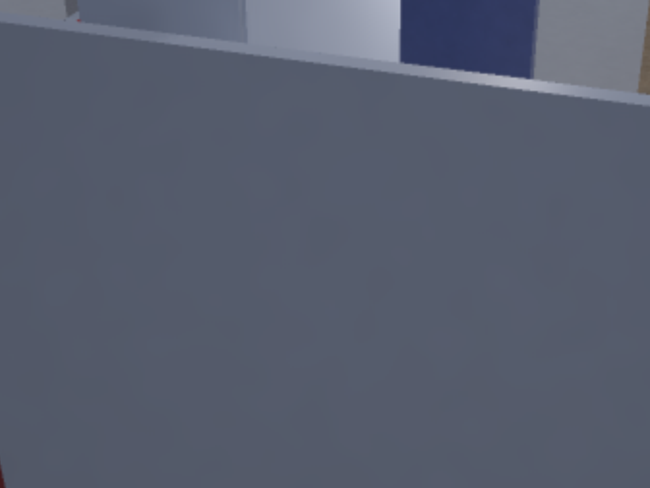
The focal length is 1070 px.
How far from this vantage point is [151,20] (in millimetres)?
939

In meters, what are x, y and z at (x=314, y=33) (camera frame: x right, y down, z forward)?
(-0.010, -0.206, 1.046)

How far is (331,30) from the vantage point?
3.563 ft

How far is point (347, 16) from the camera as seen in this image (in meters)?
1.12

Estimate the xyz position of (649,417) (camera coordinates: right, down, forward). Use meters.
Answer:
(0.262, 0.141, 0.846)

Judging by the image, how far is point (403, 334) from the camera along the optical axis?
886mm

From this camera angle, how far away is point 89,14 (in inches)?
37.84

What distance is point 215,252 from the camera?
90.9 centimetres

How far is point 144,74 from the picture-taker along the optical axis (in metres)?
0.84

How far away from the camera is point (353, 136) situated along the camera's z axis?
80.7 centimetres

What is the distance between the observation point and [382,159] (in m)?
0.81
